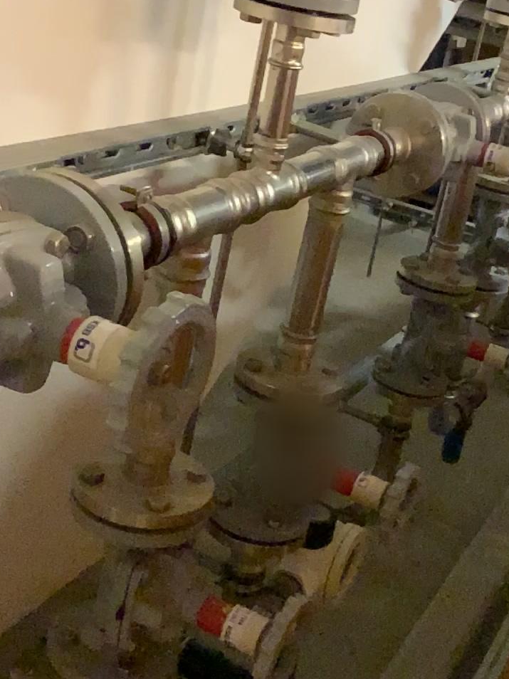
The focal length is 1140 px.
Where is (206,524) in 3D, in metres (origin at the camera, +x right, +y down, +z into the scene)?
(-0.07, 0.27, 1.67)

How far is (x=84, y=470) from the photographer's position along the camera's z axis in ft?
4.78

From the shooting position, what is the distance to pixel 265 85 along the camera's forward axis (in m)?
1.54

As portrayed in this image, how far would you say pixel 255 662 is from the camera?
1.75 m

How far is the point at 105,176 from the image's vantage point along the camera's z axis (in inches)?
47.1

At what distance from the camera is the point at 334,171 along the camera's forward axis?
4.91ft

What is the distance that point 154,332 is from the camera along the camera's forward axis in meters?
0.85

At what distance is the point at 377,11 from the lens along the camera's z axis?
2.10 m

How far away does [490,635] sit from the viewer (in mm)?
2484

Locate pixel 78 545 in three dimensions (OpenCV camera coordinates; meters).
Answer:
(-0.25, 0.29, 1.63)

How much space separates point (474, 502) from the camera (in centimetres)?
310

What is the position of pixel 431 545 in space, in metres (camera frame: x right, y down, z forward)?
(0.46, 0.54, 2.97)

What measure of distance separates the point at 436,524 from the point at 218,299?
61.4 inches
